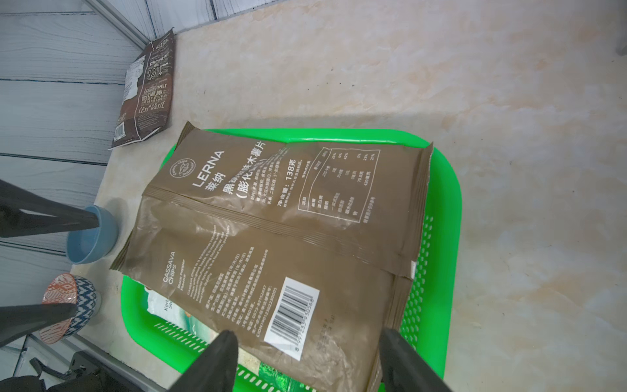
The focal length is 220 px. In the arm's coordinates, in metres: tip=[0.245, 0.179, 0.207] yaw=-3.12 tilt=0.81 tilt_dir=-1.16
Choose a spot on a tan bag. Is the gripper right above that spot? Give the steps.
Tan bag: pixel (277, 233)
Going straight down, the gripper lands at: (347, 310)
Gap right in the picture: about -0.062 m
Gap up in the picture: about 0.056 m
Picture right, in the arm's axes = (cos(yaw), sin(yaw)) = (cos(-3.12), sin(-3.12)) = (-1.000, -0.022)
Picture up, in the arm's axes = (-sin(yaw), cos(yaw)) = (0.022, -1.000)
Move = gap right * picture right + gap up * picture up = -0.062 * (-1.000, -0.022) + 0.056 * (0.022, -1.000) = (0.063, -0.055) m
Goal = tip + move = (0.245, 0.179) + (0.063, -0.055) = (0.308, 0.124) m
Distance to move = sqrt(0.063^2 + (-0.055)^2) = 0.084 m
Lined up (within 0.02 m)? 0.084 >= 0.02, so no
